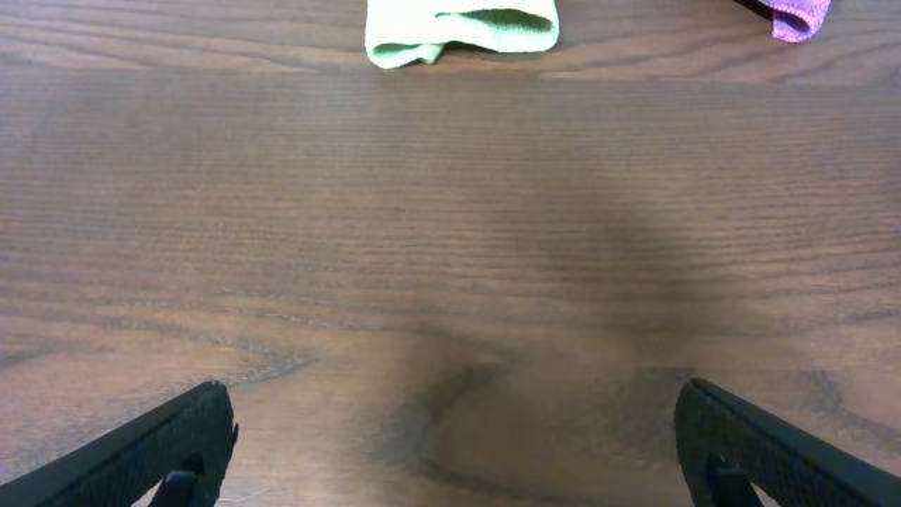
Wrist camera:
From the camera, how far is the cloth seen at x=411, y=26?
27.6 centimeters

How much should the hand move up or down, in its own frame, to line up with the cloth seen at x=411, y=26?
8.1 centimeters up

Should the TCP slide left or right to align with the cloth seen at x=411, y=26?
Left

